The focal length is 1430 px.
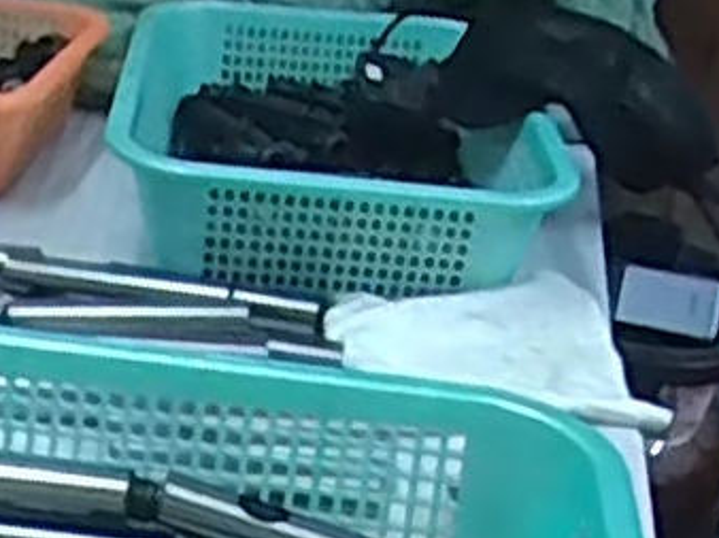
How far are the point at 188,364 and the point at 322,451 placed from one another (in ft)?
0.232

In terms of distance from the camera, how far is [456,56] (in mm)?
1069

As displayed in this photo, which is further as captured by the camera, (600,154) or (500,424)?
(600,154)

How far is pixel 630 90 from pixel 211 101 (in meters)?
0.314

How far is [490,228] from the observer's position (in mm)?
885

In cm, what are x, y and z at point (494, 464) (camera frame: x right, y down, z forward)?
(5.9, 8.5, 62.8)

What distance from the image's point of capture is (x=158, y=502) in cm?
61.8

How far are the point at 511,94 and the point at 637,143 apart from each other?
11.2 cm

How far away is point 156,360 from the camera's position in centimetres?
62.8

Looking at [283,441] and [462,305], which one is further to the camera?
[462,305]

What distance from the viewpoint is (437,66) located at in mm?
1078

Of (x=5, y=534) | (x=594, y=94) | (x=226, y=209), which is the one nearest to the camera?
(x=5, y=534)

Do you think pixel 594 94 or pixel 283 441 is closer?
pixel 283 441

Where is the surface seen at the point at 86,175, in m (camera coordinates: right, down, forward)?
(-0.210, -0.072, 1.096)

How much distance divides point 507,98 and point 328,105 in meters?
0.146

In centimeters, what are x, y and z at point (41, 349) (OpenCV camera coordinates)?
(-14.1, 3.6, 62.7)

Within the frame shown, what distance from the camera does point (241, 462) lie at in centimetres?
64.1

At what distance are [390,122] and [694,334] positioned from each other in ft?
0.907

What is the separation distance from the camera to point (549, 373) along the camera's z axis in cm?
88.4

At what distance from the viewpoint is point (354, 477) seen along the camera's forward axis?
0.632 meters

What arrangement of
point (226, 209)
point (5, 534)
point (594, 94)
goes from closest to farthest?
point (5, 534) → point (226, 209) → point (594, 94)

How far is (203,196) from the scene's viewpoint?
34.42 inches

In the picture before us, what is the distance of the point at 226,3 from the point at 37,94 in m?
0.228
